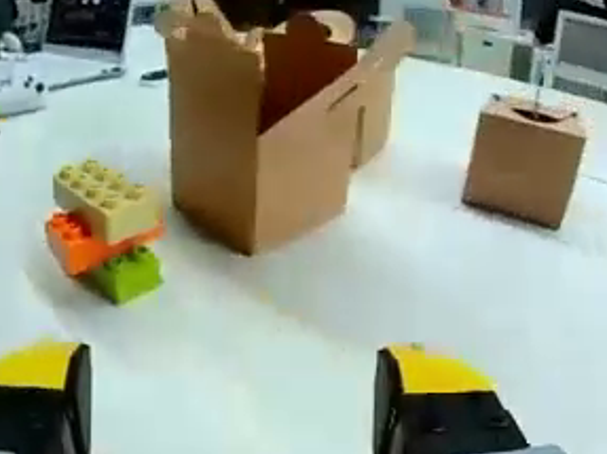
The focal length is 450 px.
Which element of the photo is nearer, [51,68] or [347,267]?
[347,267]

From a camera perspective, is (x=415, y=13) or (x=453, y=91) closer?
(x=453, y=91)

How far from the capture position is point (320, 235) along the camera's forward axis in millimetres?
319

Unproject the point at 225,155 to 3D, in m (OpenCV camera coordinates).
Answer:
(-0.048, -0.044, 0.268)

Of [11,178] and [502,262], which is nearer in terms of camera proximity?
[502,262]

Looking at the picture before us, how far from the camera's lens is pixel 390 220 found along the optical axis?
13.59 inches

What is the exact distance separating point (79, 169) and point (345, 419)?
200mm

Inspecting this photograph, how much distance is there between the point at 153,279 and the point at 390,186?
0.767 feet

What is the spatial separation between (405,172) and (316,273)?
0.195 metres

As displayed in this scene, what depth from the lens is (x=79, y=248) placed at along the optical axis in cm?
21.2

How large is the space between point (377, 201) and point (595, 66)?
2507 millimetres

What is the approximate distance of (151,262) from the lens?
0.240 m

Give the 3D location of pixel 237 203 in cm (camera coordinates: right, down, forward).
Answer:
(-4.1, -1.4, 27.8)

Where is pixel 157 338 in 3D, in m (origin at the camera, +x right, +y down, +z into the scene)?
(-0.072, 0.060, 0.216)

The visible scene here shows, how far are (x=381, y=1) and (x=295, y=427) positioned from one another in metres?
5.730

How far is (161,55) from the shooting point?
94.5 centimetres

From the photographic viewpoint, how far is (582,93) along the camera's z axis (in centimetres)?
218.2

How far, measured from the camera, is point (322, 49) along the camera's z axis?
0.297 meters

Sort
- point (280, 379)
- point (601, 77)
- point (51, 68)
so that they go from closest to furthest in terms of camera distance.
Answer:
1. point (280, 379)
2. point (51, 68)
3. point (601, 77)

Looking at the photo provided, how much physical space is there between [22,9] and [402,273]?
19.569ft

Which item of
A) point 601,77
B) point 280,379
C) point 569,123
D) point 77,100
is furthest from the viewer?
point 601,77

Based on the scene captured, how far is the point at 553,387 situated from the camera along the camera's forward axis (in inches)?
7.83

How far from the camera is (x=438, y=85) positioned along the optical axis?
0.826 metres
